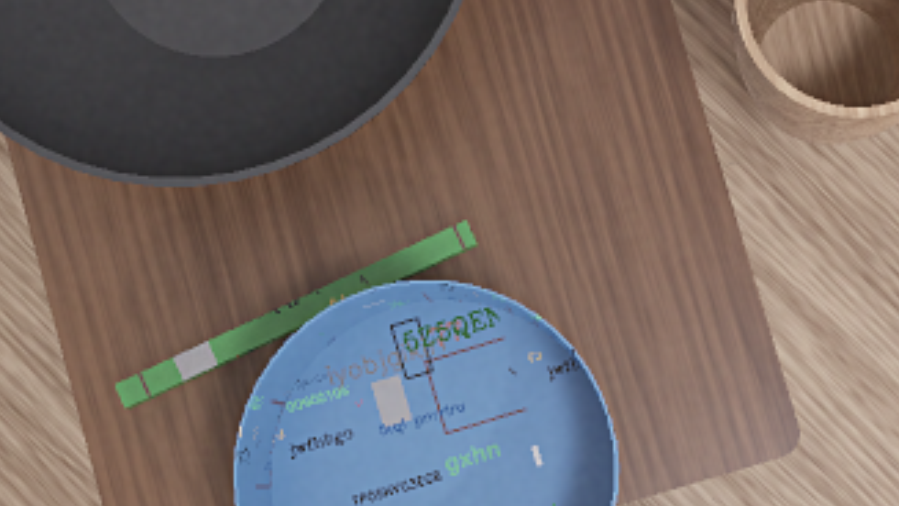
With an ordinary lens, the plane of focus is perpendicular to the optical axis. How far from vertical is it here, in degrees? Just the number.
82
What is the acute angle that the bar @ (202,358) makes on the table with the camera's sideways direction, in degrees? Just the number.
25
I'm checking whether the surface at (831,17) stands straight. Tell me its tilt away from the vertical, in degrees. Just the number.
89
